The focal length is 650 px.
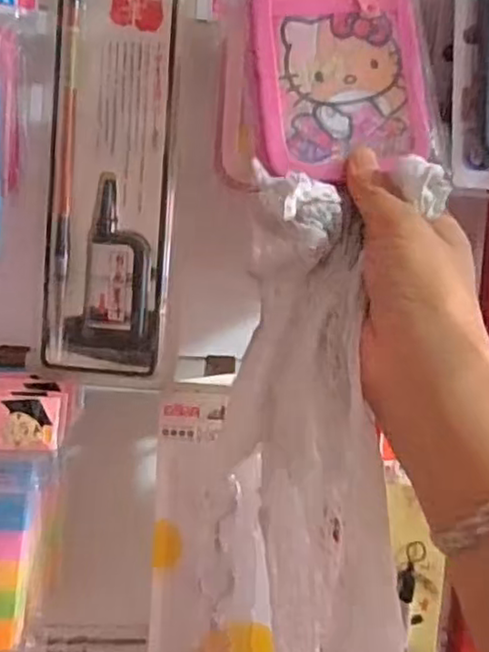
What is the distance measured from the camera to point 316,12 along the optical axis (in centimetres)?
32.2

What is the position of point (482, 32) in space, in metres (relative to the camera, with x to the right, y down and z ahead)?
(0.135, -0.167, 0.356)

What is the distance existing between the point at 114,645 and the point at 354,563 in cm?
44.0

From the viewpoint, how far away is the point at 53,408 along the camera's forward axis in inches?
17.15

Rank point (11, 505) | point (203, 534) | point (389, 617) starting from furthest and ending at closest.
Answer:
point (203, 534), point (11, 505), point (389, 617)

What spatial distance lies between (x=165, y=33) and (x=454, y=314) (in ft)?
0.853

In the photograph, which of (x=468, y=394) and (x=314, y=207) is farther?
(x=314, y=207)

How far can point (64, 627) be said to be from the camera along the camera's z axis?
0.618 metres

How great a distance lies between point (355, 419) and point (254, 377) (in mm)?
58

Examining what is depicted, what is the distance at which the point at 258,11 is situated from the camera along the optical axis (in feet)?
1.045

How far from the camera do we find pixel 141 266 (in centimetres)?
40.6

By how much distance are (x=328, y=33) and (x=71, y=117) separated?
0.570ft

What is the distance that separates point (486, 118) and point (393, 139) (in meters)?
0.071

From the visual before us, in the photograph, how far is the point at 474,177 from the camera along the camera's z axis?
1.219 feet

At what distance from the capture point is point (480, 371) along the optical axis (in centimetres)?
25.0

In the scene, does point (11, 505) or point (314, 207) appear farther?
point (11, 505)

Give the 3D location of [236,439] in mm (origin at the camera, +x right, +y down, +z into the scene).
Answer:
(-4, 54, 312)

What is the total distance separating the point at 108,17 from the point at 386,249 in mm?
248

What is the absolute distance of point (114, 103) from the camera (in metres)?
0.400

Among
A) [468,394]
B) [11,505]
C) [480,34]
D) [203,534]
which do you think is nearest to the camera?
[468,394]

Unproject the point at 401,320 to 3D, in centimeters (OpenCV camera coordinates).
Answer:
(6.4, -0.3, 26.5)

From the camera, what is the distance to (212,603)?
1.538ft

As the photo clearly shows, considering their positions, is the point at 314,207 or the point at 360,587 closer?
the point at 360,587
